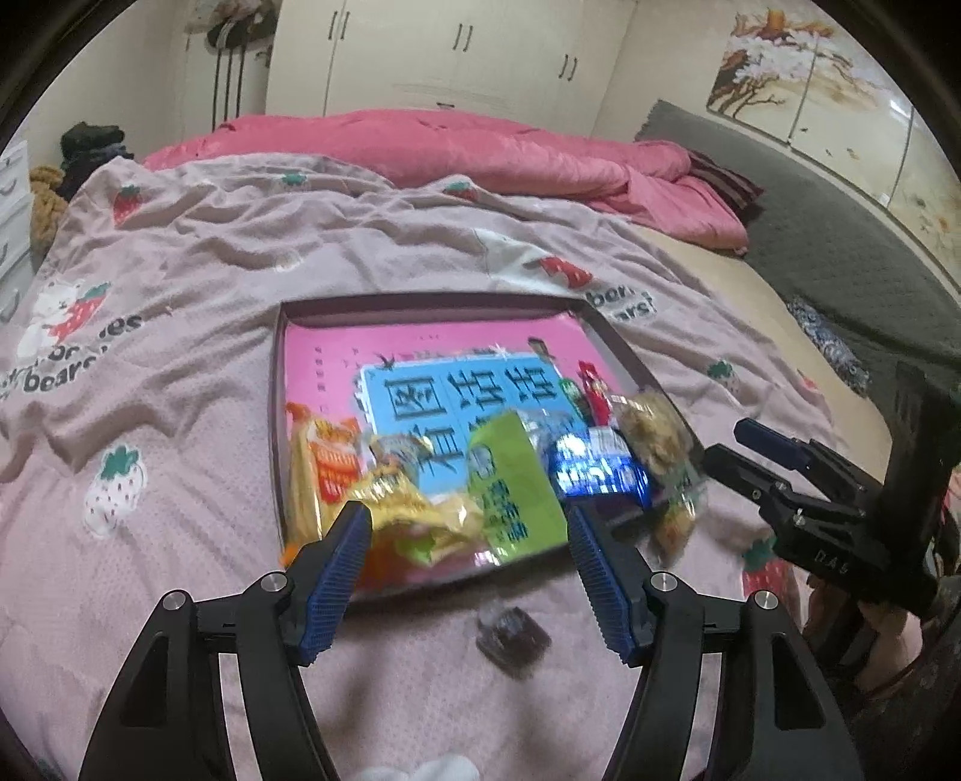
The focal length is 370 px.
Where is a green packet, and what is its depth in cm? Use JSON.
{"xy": [525, 521], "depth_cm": 20.0}
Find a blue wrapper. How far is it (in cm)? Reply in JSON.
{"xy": [592, 462], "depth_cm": 22.4}
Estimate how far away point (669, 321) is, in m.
0.403
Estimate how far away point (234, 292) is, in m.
0.279
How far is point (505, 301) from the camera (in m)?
0.345
